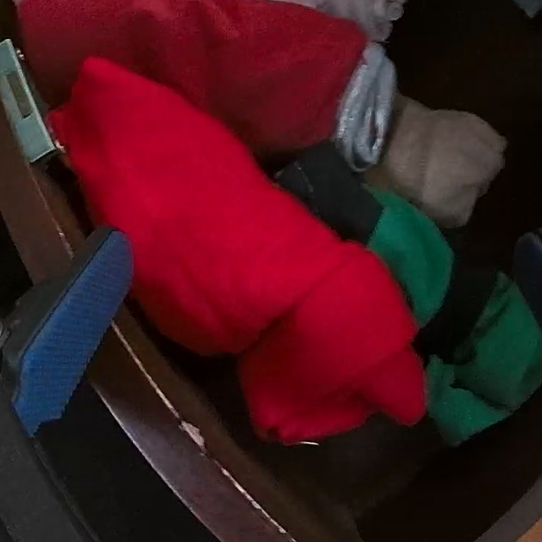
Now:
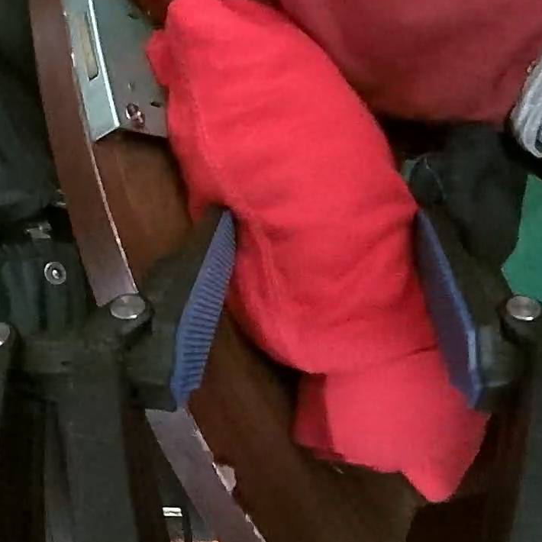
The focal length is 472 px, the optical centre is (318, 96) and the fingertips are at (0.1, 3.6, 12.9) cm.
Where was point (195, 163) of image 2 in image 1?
[106, 185]
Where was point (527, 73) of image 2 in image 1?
[337, 111]
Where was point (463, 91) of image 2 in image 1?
[296, 126]
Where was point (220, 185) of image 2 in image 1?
[131, 200]
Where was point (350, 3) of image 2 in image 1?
[213, 71]
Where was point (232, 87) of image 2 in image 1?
[133, 126]
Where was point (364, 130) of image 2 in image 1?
[236, 152]
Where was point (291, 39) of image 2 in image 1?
[172, 96]
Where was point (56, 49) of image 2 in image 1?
out of view
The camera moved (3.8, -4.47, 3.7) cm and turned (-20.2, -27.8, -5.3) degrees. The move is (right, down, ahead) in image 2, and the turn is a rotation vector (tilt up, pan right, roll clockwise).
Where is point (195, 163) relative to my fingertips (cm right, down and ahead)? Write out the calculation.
Match in image 1: (106, 185)
Lens distortion: too large to triangulate
Depth by eye: about 11.7 cm
Right of the camera = (x - centre x) * depth / focal length = (195 - 318) * 11.7 / 472 = -3.0 cm
Down from the camera = (y - centre y) * depth / focal length = (163 - 96) * 11.7 / 472 = 1.7 cm
From the fingertips = (right, down, depth) - fingertips = (-3.0, 1.7, 11.7) - (0.1, 3.6, 12.9) = (-3.1, -1.9, -1.2) cm
Would the fingertips close on that exact spot? no
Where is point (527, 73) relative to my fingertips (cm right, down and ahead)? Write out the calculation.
Match in image 1: (337, 111)
Lens distortion: significant, but it mostly cancels in the depth
Without the rotation = (337, 111) rotated by (20.2, 27.8, 5.3) degrees = (610, -61)
Shift in y = -61 - 73 = -134 px
Pixels from centre = -61 - 96 = -157 px
Depth = (focal length * move down - pixels from centre * move ahead) / shift = (472 * (-4.47) - (-157) * 3.7) / (-134) = (-2109.84 - (-580.9)) / (-134) = -1528.94 / (-134) = 11.4 cm
Right of the camera: about 5.4 cm
Down from the camera: about -0.6 cm
From the fingertips = (right, down, depth) - fingertips = (5.4, -0.6, 11.4) - (0.1, 3.6, 12.9) = (5.3, -4.2, -1.5) cm
Would the fingertips close on that exact spot? no
